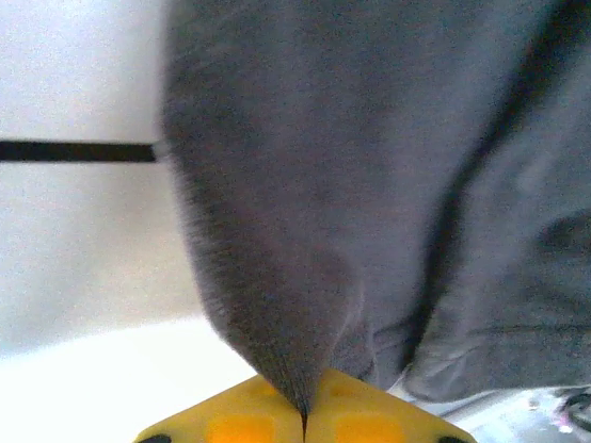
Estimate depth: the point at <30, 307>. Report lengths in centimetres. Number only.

8.3

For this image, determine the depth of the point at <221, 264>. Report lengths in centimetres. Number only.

9.2

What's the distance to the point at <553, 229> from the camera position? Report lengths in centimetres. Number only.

15.5

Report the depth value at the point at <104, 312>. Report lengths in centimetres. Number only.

9.2

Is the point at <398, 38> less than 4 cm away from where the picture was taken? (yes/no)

No.

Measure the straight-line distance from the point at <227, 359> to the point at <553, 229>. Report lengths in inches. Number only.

4.9

